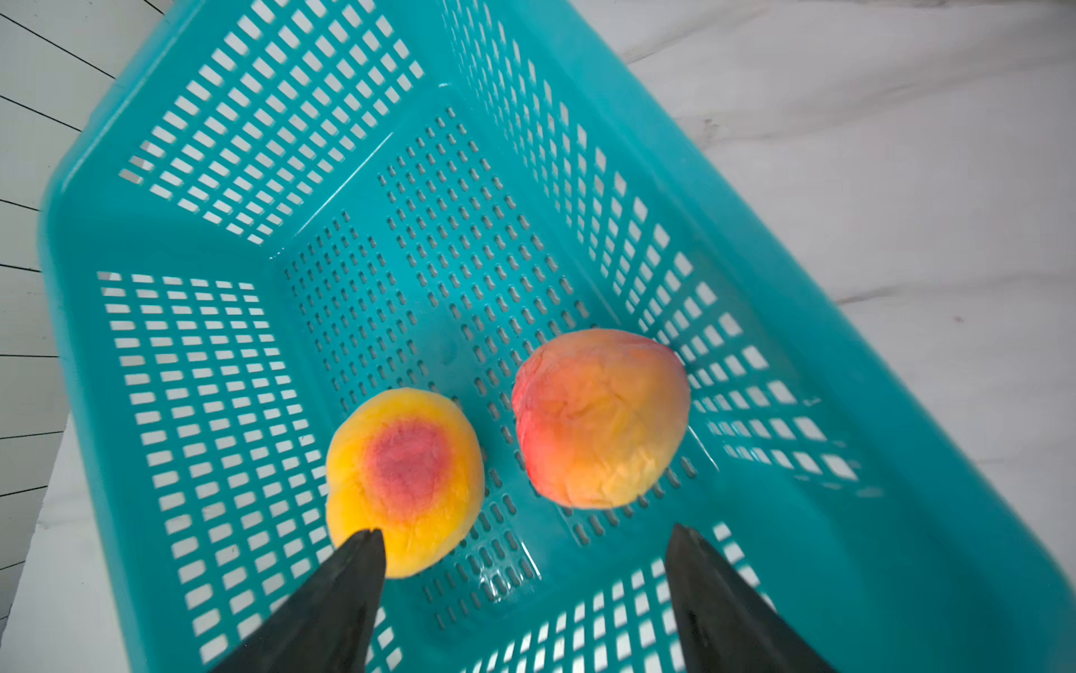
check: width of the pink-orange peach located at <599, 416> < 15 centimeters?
Yes
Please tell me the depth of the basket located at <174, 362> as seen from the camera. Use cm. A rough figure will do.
Around 21 centimeters
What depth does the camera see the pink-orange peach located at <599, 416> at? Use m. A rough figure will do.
Around 0.13 meters
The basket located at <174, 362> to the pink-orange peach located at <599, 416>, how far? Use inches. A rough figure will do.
Around 9 inches
